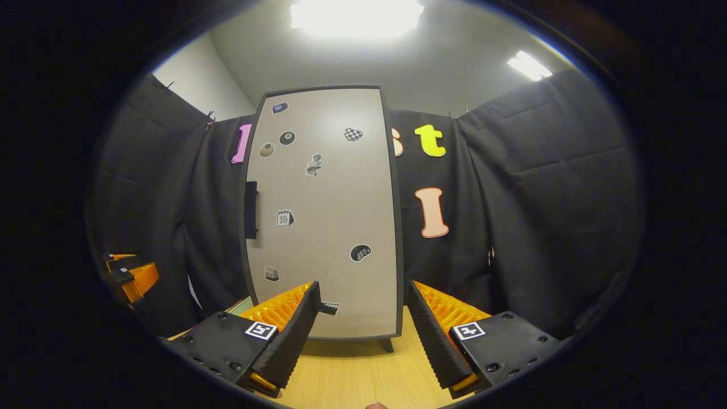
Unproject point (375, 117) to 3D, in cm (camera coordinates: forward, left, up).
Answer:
(41.8, -2.7, 26.9)

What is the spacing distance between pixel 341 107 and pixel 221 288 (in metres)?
1.185

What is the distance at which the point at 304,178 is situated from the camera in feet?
1.266

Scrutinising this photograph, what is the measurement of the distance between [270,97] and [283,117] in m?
0.132

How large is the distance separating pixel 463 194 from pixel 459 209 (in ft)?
0.320

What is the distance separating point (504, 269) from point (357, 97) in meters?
1.018

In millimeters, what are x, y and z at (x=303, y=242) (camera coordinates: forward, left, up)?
(373, 134, -85)

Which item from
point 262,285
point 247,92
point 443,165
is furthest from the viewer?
point 247,92

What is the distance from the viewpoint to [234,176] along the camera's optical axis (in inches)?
33.99

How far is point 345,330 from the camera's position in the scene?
0.361 metres

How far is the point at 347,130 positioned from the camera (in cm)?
40.7

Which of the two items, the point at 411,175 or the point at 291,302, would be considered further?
the point at 411,175

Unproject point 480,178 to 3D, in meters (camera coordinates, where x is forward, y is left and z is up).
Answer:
(0.850, -0.648, 0.193)

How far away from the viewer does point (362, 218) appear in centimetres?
39.0

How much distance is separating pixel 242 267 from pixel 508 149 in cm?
161.4

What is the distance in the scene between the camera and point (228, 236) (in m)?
0.788

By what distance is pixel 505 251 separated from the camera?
67.2cm

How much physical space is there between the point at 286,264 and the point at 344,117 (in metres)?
0.433

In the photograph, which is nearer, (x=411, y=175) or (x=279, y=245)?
(x=279, y=245)

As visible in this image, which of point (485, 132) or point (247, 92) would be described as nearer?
point (485, 132)

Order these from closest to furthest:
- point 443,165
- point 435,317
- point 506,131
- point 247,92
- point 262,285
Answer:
point 435,317, point 262,285, point 506,131, point 443,165, point 247,92

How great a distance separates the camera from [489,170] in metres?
0.808

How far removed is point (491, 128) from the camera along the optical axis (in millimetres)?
768
